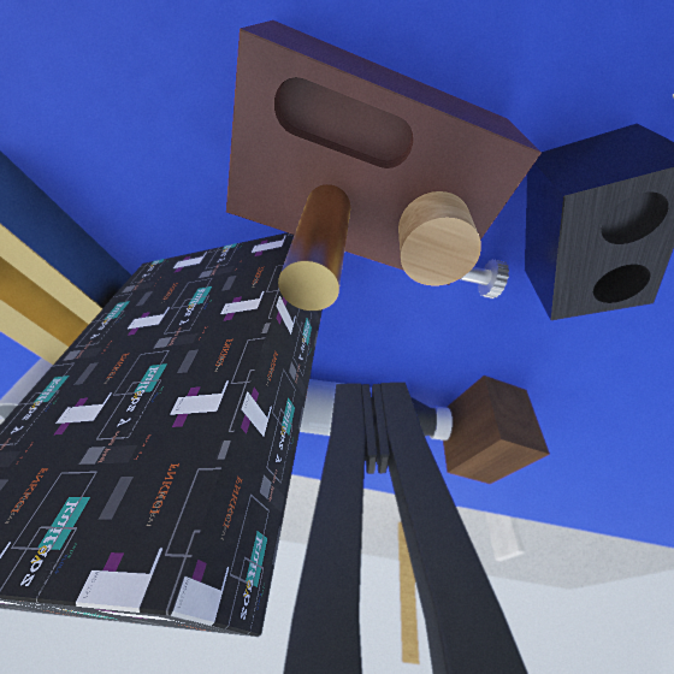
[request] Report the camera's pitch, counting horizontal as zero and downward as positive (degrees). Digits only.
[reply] 44
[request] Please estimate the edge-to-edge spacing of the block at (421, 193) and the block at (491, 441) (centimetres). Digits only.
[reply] 15
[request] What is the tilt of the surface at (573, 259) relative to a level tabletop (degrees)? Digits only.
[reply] 0
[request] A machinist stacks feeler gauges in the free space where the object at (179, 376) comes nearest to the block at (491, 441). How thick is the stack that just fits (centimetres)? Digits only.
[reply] 16
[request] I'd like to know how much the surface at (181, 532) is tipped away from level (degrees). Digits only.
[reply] 90
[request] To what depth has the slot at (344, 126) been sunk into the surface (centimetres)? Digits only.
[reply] 1
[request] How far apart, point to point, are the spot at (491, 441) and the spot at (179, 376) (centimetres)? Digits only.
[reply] 24
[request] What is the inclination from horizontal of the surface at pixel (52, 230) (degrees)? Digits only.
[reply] 90
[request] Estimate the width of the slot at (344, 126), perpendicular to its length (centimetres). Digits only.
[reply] 2
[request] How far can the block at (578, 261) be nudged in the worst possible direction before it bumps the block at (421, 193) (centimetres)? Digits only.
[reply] 2
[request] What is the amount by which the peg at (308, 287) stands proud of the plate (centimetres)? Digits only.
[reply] 6
